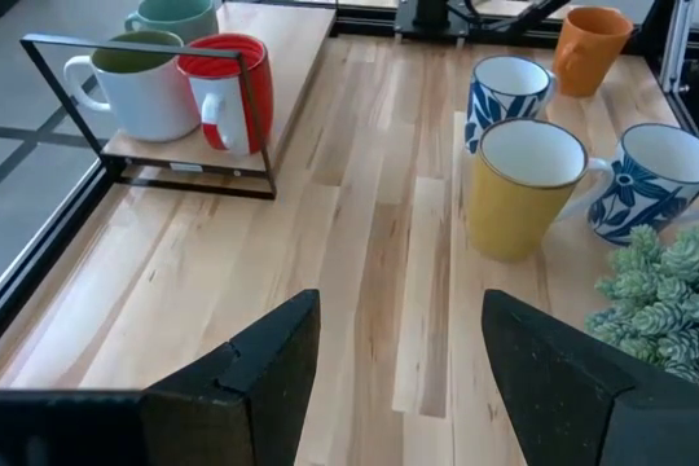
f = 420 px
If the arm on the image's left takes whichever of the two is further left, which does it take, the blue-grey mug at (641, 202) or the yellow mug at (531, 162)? The yellow mug
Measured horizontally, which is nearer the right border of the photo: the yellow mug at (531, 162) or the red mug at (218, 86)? The yellow mug
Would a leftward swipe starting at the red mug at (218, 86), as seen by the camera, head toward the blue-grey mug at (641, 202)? No
